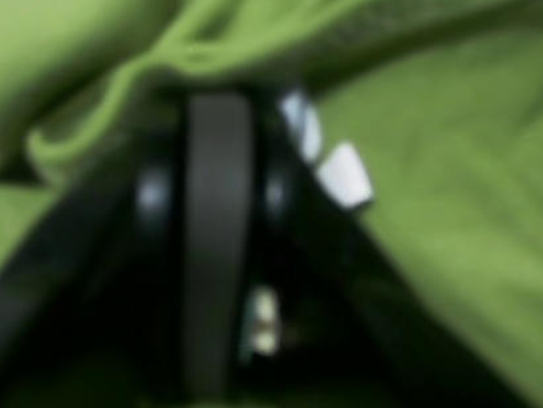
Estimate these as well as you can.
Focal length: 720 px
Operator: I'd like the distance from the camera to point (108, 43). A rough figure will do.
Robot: 5 inches.
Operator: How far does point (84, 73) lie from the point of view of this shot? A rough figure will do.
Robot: 5 inches.
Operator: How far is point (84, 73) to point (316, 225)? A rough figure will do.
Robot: 2 inches.
